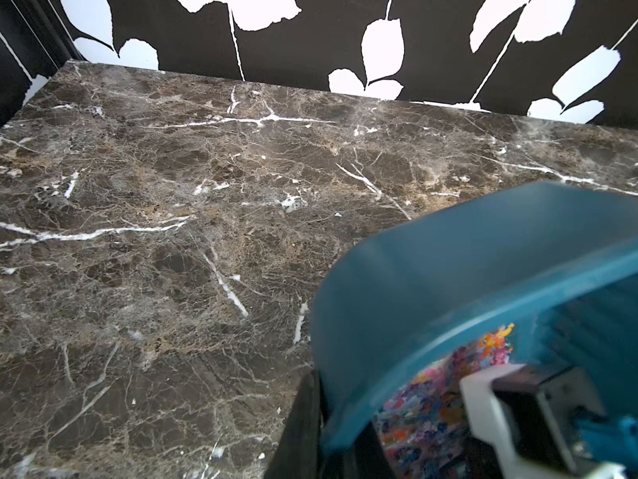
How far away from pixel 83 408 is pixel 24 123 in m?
0.372

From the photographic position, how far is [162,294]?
0.271 m

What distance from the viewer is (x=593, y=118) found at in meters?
0.503

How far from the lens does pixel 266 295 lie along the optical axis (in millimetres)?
280

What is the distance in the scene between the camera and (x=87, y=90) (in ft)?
1.340

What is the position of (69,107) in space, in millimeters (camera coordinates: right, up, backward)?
(-359, 179, -388)

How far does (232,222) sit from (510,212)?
0.948ft

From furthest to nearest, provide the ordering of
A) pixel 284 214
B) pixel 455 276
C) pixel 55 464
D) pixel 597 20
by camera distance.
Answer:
pixel 597 20, pixel 284 214, pixel 55 464, pixel 455 276

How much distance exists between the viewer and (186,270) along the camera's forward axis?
0.285 metres

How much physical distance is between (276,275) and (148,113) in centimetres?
31.2

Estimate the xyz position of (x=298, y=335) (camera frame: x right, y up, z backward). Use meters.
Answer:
(-0.020, -0.087, -0.264)

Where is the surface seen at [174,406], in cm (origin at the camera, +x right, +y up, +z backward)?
(-11.9, -12.9, -22.7)

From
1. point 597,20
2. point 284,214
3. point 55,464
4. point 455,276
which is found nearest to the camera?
point 455,276

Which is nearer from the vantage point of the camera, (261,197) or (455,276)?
(455,276)

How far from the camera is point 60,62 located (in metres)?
0.444

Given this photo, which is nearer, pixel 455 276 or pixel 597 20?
pixel 455 276

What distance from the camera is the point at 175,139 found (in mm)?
376

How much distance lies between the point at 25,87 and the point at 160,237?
13.95 inches

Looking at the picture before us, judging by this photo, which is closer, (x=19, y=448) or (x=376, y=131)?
(x=19, y=448)

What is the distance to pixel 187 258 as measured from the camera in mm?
292

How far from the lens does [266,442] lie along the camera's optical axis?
0.726 feet

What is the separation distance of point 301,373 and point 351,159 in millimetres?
271

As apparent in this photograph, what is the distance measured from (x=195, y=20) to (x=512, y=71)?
0.529 m
